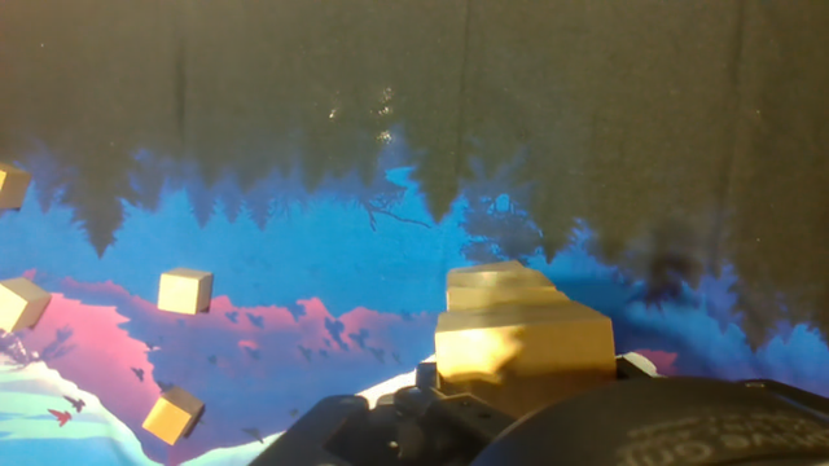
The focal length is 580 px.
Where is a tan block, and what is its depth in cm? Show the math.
Pixel: (174, 414)
Edge pixels: (155, 403), (192, 428)
Apparent size = √((192 - 155)² + (428 - 403)²) = 45 px
Physical size ≈ 3.5 cm
Depth = focal length · physical size / apparent size = 580 · 3.5 / 45 = 45.1 cm
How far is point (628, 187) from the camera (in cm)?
48.1
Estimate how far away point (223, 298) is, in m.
0.492
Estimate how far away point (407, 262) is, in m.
0.488
